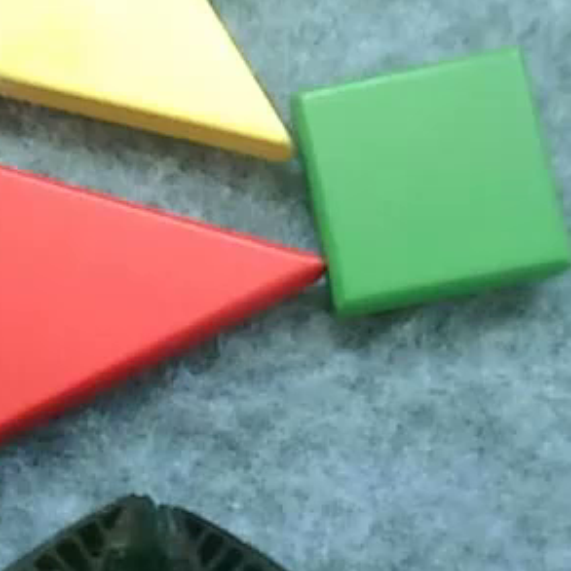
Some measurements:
**Question:** Does the green square surpass 2 cm in width?
(a) Yes
(b) No
**Answer:** (a) Yes

**Question:** Could you tell me how far apart the red triangle near [18, 293] and the green square near [433, 195] really are?
(a) 2.6 cm
(b) 6.3 cm
(c) 4.1 cm
**Answer:** (b) 6.3 cm

